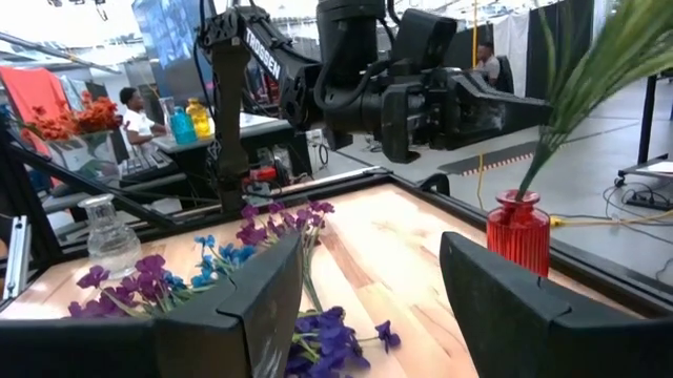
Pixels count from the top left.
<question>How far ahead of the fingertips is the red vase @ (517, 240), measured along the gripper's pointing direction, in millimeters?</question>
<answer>160 mm</answer>
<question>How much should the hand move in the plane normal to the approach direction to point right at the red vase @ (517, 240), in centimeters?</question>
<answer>right by 13.9 cm, down by 8.4 cm</answer>
